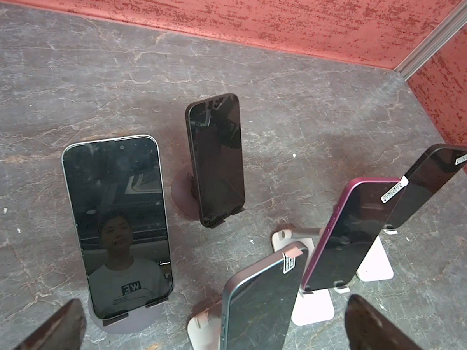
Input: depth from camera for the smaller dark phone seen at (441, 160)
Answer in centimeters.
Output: 31.5
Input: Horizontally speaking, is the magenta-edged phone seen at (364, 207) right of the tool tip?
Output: yes
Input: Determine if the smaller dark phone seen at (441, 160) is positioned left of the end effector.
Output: no
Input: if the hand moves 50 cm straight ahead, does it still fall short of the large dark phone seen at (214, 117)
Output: no
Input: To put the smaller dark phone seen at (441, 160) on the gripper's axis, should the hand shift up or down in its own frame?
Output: down
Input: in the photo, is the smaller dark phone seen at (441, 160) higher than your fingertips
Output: yes
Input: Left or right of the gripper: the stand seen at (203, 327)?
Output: left
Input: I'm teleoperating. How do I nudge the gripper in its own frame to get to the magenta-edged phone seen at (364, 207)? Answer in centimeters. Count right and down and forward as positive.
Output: 14.9, 6.6, 14.9
